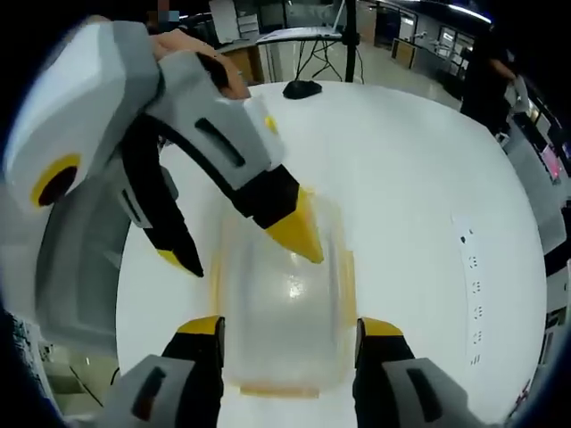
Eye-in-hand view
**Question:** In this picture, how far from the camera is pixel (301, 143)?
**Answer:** 11.9 inches

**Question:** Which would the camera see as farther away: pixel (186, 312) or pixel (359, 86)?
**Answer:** pixel (359, 86)

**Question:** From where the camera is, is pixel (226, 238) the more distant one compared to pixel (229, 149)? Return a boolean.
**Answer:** true

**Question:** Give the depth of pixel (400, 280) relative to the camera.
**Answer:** 7.8 inches

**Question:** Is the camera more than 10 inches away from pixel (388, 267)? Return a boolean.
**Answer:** false

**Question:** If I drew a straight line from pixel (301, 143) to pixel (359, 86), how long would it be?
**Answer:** 13.5 inches

